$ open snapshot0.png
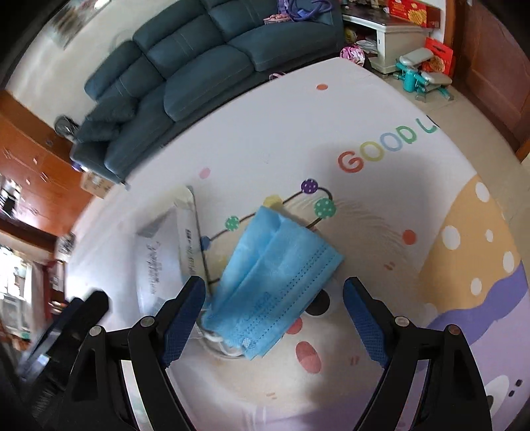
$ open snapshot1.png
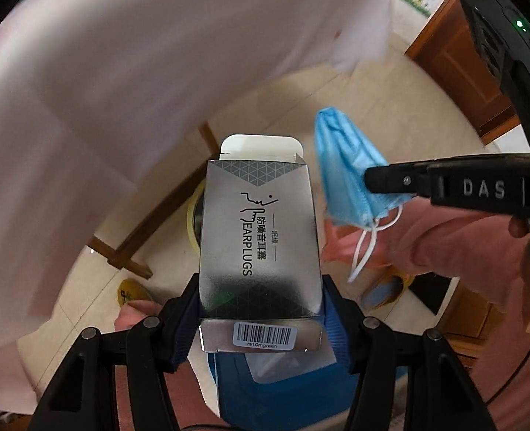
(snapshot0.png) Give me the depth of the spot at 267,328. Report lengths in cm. Seen from the camera, the spot at 267,328 lies at a depth of 13.2 cm.
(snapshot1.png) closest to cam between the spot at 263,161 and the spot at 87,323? Comparing the spot at 263,161 with the spot at 87,323, the nearer to the camera is the spot at 263,161.
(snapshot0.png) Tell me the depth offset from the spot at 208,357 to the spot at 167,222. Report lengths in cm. The extra depth of the spot at 167,222 over the spot at 208,357 is 4.2 cm.
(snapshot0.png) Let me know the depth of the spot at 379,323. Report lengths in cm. Measured from the camera, the spot at 379,323 is 7.2 cm away.
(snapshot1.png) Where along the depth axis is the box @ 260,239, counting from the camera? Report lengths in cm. The z-distance from the camera to the box @ 260,239 is 11.4 cm.
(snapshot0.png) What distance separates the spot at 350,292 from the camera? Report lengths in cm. The z-distance from the camera to the spot at 350,292 is 10.4 cm.
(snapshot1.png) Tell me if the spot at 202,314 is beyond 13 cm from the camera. nope
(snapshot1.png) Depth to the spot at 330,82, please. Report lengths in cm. Relative to the camera, the spot at 330,82 sits at a depth of 90.7 cm.
